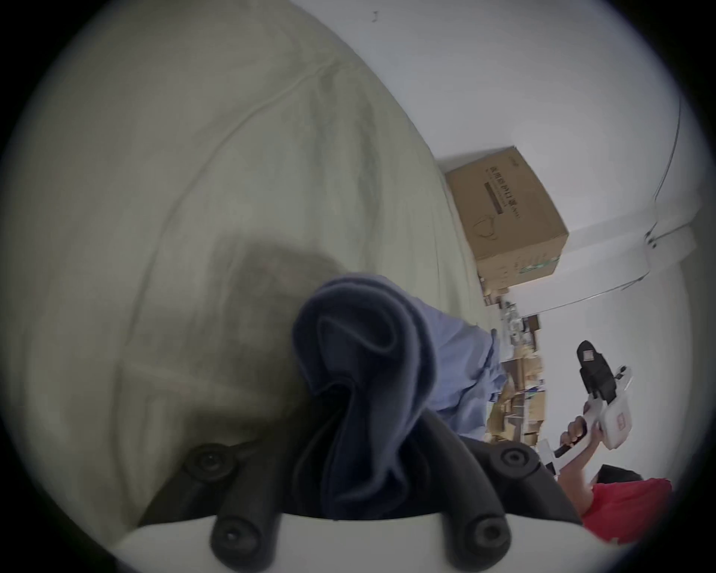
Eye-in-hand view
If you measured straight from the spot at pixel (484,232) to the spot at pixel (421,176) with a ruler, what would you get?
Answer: around 68.1 centimeters
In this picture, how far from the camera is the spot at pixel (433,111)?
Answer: around 72.0 centimeters
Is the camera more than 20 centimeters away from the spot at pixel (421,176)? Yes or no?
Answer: yes
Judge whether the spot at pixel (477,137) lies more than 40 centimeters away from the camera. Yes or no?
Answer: yes
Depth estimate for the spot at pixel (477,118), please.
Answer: around 71.6 centimeters
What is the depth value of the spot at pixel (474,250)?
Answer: around 89.3 centimeters
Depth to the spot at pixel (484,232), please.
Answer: around 88.0 centimeters
